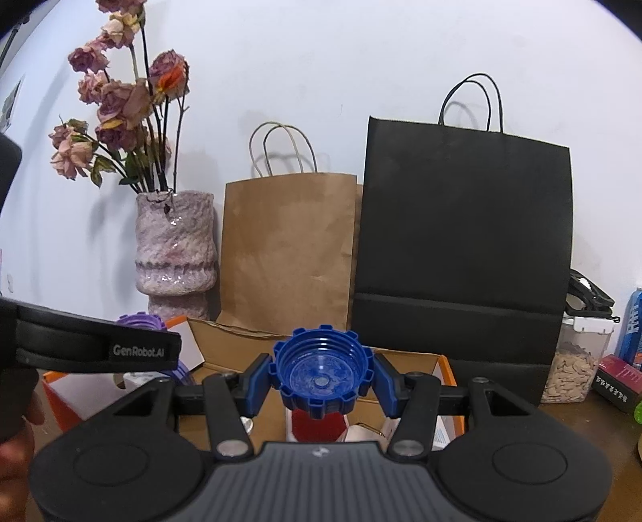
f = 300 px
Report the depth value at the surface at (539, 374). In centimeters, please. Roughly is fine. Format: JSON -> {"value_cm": 28}
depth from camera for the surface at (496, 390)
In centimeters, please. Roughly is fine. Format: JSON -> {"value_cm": 8}
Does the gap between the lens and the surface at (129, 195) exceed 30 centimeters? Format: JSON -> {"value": true}
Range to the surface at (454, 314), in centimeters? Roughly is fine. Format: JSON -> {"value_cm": 30}
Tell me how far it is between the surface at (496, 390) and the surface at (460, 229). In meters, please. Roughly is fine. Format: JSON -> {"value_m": 0.25}
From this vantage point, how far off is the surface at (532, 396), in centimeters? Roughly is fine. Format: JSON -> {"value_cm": 28}
